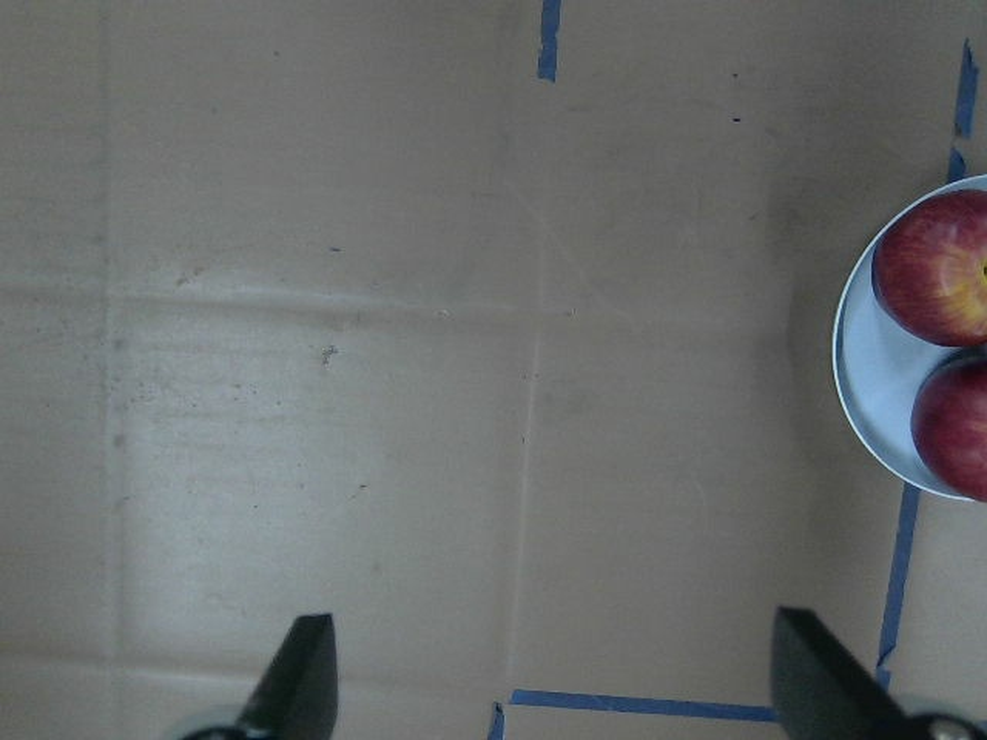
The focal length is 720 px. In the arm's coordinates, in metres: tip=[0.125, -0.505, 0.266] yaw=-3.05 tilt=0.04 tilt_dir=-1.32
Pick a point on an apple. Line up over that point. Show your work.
Apple: at (930, 258)
Where the gripper would land: (524, 441)
Gap right in the image ≈ 0.197 m
Gap up in the image ≈ 0.097 m
Image right, in the arm's axes = (cos(yaw), sin(yaw)) = (cos(-3.05), sin(-3.05)) = (-0.996, -0.091)
Image up, in the arm's axes = (-sin(yaw), cos(yaw)) = (0.091, -0.996)
Move = gap right * image right + gap up * image up = 0.197 * (-0.996, -0.091) + 0.097 * (0.091, -0.996) = (-0.187, -0.115) m
New position = tip + move = (0.125, -0.505) + (-0.187, -0.115) = (-0.062, -0.620) m
Distance to move = sqrt((-0.187)^2 + (-0.115)^2) = 0.220 m
Lined up before moving (within 0.02 m)? 0.220 >= 0.02, so no
